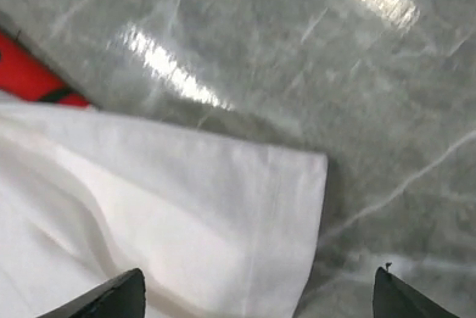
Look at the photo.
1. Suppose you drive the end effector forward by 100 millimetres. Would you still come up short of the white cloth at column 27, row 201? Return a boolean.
false
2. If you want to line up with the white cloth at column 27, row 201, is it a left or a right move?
left
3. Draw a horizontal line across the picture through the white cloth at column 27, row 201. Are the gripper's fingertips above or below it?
below
